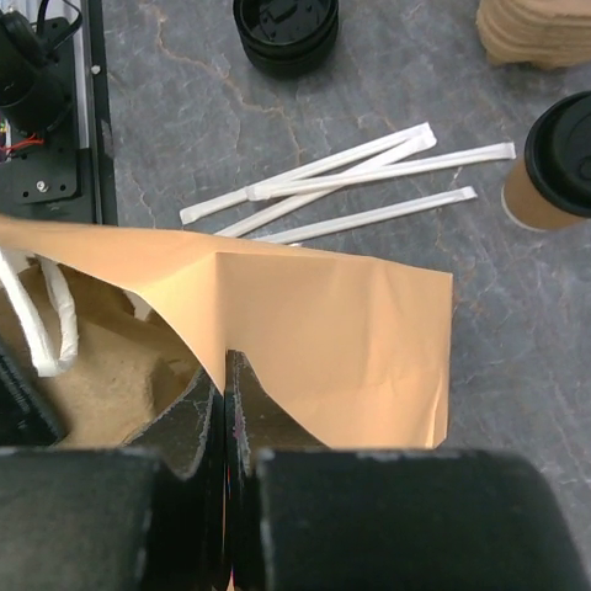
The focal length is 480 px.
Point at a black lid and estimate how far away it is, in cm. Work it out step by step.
Position in the image: (578, 142)
Edges: (577, 95), (577, 214)
Apparent size = 214 - 95 = 119 px
Physical size ≈ 8.2 cm
Distance from the camera = focal length · physical size / apparent size = 480 · 8.2 / 119 = 33.1 cm
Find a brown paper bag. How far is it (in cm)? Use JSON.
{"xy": [342, 335], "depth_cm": 21.1}
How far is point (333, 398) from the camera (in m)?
0.208
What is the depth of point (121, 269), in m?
0.128
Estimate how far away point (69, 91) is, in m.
0.487
